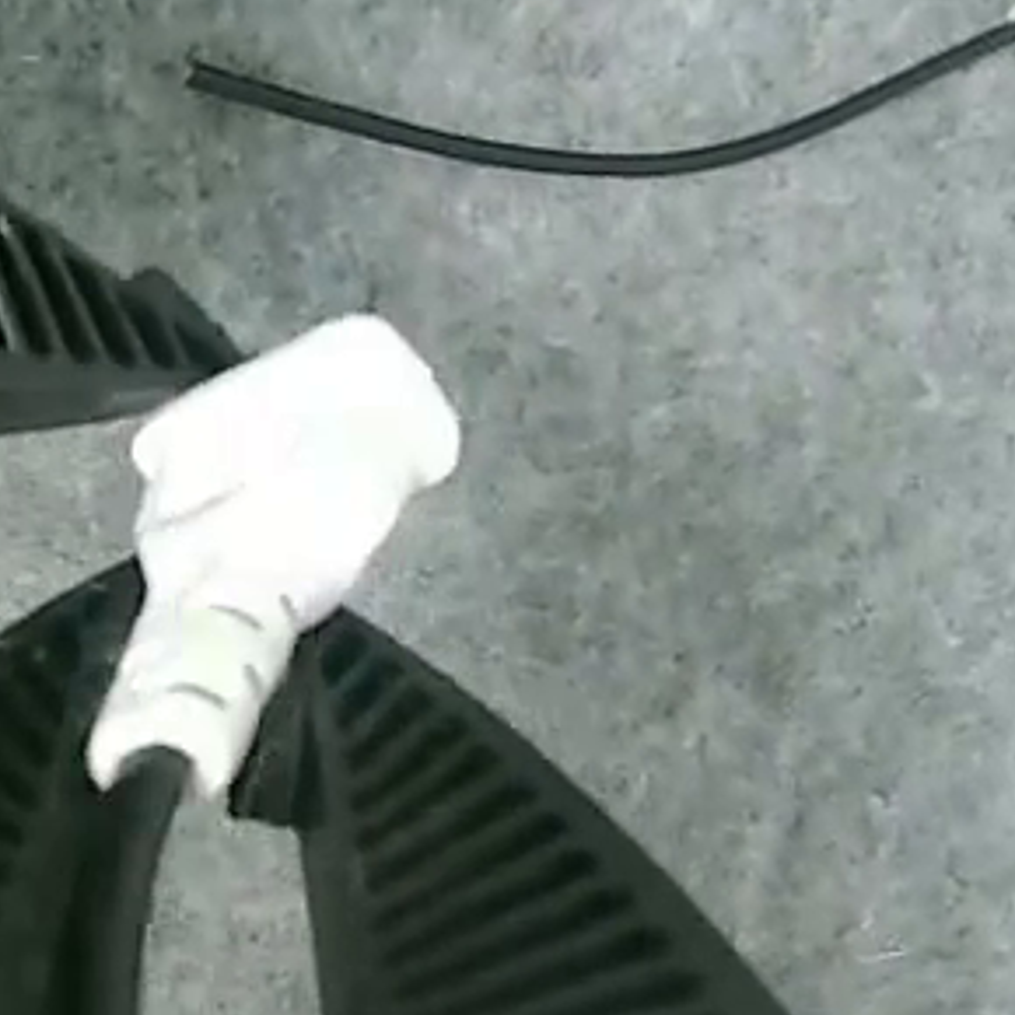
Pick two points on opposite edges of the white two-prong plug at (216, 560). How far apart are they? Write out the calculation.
True size ≈ 4.0 cm
Edge pixels: (91, 736), (386, 324)
Apparent size = √((386 - 91)² + (736 - 324)²) = 507 px
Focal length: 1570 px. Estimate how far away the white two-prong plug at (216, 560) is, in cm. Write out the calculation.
Distance = focal length × true size / apparent size = 1570 × 4.0 / 507 = 12.4 cm
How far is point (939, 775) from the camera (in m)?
0.27
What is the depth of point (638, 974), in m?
0.09
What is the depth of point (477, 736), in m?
0.11
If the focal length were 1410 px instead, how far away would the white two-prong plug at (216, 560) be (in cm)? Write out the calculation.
Distance = focal length × true size / apparent size = 1410 × 4.0 / 507 = 11.1 cm
